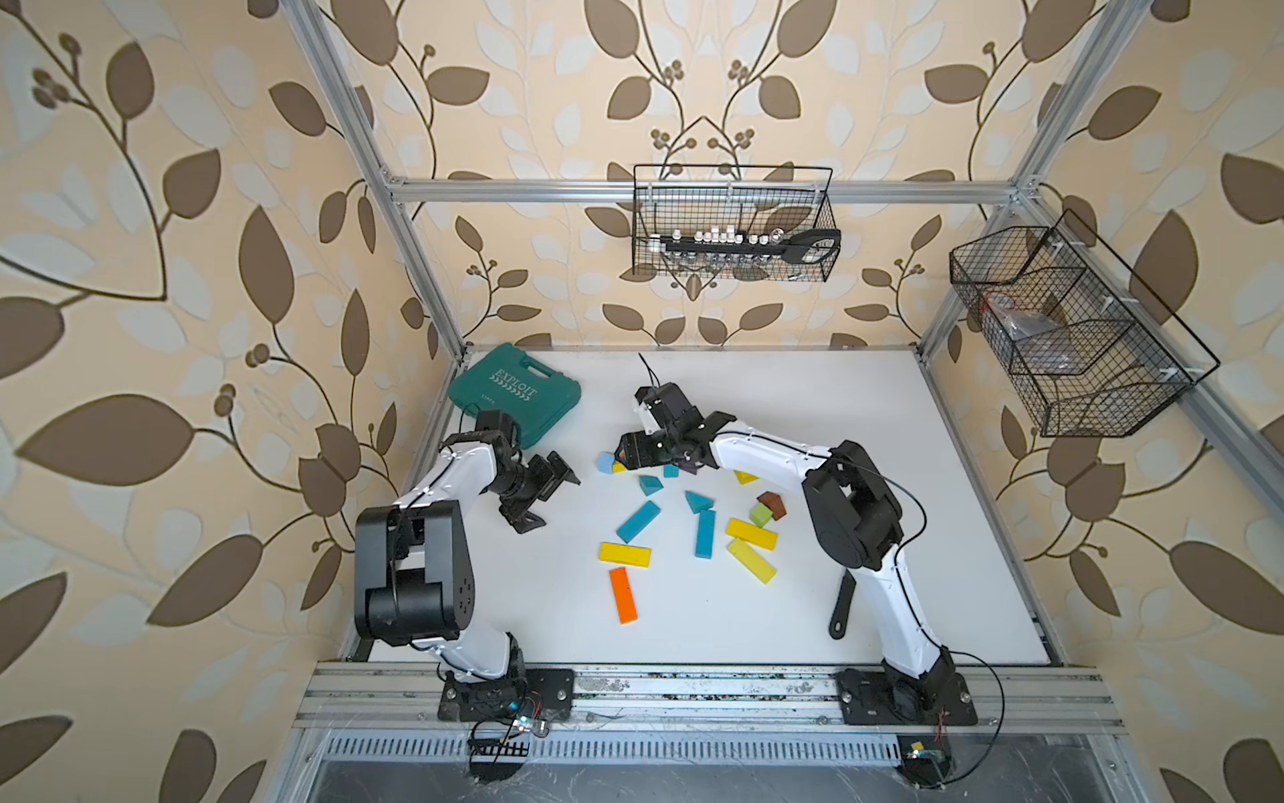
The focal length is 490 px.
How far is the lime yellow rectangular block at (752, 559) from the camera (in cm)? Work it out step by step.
True size ≈ 9.6 cm
Edges: (732, 539), (772, 579)
Size in pixels = √((772 − 732)² + (579 − 539)²) = 57 px
Depth = focal length × true size / size in pixels = 490 × 9.6 / 57 = 82.5 cm
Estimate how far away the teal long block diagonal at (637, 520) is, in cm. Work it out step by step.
True size ≈ 9.6 cm
Edges: (619, 538), (655, 502)
Size in pixels = √((655 − 619)² + (538 − 502)²) = 51 px
Depth = focal length × true size / size in pixels = 490 × 9.6 / 51 = 92.2 cm
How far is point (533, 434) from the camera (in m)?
1.04
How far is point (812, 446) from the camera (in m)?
0.62
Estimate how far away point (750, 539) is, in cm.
90.8
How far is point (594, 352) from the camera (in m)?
1.23
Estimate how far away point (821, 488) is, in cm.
55.8
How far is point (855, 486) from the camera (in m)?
0.62
